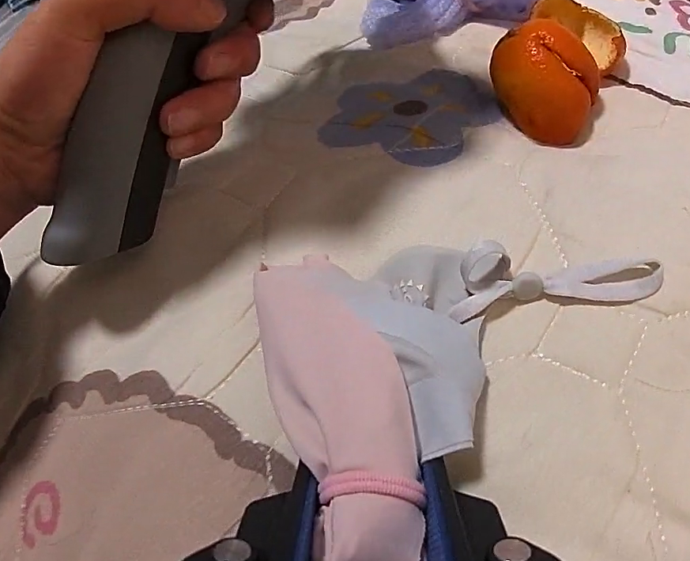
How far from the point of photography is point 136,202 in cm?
15.3

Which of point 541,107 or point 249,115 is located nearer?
point 541,107

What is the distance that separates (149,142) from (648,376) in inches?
6.59

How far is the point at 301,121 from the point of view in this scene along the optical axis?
21.9 centimetres

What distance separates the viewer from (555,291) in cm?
13.5

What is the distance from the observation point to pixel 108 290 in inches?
7.13

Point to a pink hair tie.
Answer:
[369,485]

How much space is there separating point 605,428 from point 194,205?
174 millimetres

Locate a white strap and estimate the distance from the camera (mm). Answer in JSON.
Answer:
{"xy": [575, 283], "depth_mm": 135}

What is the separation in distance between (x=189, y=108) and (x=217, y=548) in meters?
0.133

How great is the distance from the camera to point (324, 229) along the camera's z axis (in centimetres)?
17.3

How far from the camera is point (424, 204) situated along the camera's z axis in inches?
6.66

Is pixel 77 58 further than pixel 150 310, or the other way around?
pixel 150 310

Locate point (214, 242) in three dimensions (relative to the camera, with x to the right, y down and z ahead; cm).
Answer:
(-5.0, -1.5, 18.2)

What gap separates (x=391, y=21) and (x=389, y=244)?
15.4 cm

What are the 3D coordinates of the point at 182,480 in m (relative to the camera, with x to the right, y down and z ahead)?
(-0.047, 0.056, 0.125)

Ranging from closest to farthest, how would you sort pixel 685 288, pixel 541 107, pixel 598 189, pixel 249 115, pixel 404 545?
pixel 404 545 < pixel 685 288 < pixel 598 189 < pixel 541 107 < pixel 249 115

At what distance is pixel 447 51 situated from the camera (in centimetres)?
23.3

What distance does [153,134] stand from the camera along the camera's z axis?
0.486 feet
